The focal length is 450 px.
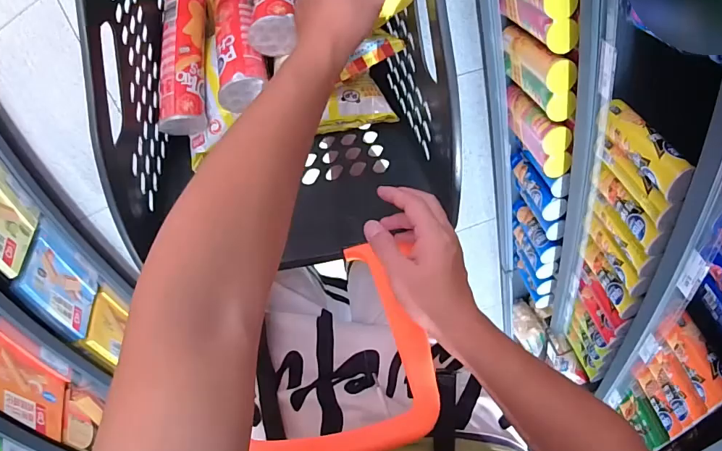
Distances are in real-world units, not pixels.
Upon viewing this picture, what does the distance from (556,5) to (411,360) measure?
0.612m

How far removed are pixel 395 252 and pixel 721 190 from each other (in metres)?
0.425

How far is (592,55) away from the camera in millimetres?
613

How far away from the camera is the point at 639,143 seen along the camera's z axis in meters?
0.607

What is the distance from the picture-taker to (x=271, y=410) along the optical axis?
0.518 m

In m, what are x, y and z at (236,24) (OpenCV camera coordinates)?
(-0.176, -0.268, 0.543)

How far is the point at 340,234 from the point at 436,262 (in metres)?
0.173

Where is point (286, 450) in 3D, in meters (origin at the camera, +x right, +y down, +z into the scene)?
(-0.084, 0.236, 0.423)

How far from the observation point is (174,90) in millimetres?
539

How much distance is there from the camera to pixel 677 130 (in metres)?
1.112

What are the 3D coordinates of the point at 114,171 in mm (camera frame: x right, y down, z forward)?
(-267, -53, 424)

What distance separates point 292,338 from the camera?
1.919 feet

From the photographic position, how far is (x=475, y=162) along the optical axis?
1341 mm

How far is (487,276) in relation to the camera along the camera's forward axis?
1.783m

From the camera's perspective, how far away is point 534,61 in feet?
2.555
